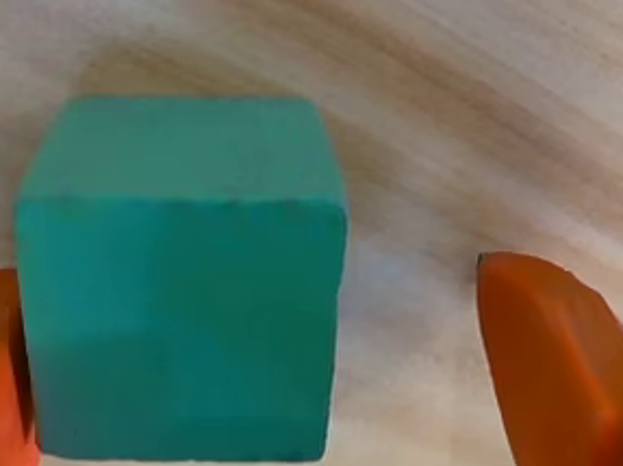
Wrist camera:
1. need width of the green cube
40 mm or so.
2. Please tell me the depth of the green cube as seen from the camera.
I'd say 106 mm.
